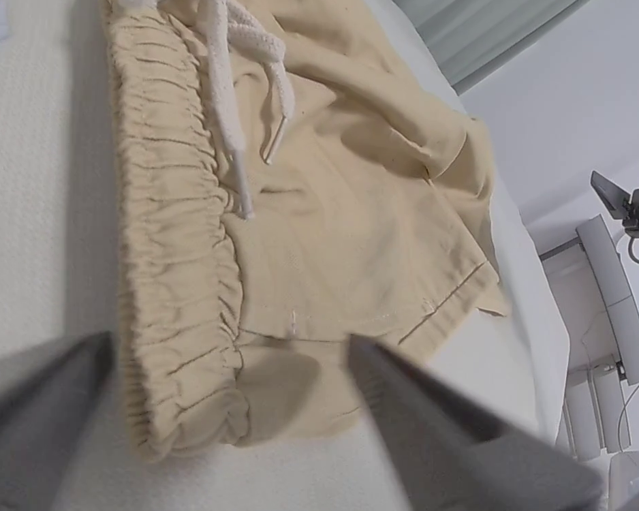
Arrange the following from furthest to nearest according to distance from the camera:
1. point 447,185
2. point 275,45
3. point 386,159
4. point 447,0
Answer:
point 447,0 → point 447,185 → point 386,159 → point 275,45

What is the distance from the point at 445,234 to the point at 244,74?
0.193 meters

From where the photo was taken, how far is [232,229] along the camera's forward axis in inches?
3.72

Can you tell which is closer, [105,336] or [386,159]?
[105,336]

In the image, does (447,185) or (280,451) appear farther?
(447,185)

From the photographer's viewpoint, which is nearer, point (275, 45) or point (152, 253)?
point (152, 253)

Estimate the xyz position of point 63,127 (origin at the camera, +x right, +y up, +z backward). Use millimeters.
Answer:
(-75, 35, -81)

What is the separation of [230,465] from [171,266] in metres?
0.059

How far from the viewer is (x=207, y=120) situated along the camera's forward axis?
9.5 centimetres

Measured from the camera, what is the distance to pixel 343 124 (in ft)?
0.645

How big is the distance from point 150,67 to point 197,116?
0.020 metres

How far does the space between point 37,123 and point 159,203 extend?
0.156 ft

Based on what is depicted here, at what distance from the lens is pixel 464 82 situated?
1.971 m

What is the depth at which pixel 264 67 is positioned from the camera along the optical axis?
0.431 feet

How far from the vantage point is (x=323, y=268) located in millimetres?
137

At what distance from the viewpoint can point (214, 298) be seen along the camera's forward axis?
86 millimetres

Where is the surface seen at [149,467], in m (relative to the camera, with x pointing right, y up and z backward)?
(-0.037, -0.054, -0.077)

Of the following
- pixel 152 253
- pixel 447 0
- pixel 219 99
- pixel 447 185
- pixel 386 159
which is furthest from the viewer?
pixel 447 0

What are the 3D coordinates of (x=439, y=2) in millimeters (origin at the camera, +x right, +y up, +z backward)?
(629, 1115, -1386)

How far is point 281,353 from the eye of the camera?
104 mm

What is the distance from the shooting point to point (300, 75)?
158 millimetres

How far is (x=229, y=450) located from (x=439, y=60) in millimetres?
2076

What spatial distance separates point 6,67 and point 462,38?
2.067m
